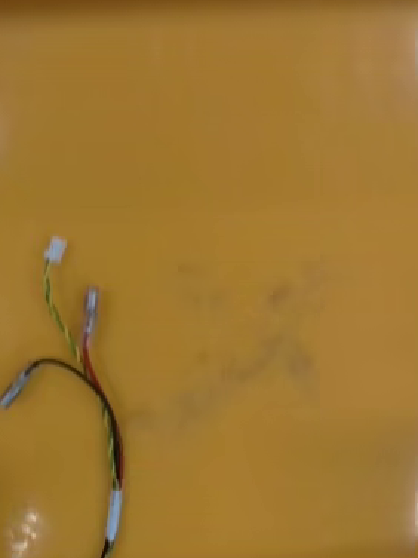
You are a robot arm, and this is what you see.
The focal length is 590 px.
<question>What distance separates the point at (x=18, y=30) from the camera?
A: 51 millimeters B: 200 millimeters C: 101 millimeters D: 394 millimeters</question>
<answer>B</answer>
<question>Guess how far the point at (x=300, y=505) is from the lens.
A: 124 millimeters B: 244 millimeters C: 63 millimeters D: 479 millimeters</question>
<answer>B</answer>
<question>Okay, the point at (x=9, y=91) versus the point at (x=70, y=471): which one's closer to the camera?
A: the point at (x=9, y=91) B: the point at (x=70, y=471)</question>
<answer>A</answer>
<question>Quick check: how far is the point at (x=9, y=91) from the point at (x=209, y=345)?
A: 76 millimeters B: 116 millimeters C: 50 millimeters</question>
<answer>B</answer>
